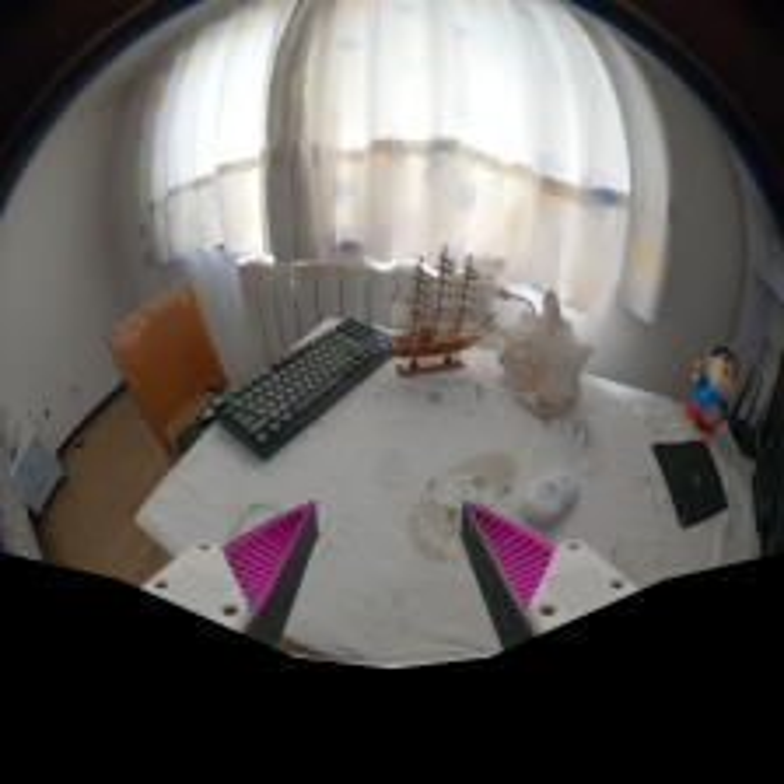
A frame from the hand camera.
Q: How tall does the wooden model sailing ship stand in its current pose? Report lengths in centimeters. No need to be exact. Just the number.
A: 19
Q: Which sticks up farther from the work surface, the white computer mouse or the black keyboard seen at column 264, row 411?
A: black keyboard
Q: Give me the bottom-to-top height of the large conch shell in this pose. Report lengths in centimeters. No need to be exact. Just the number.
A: 15
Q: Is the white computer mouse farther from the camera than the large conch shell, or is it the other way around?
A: large conch shell
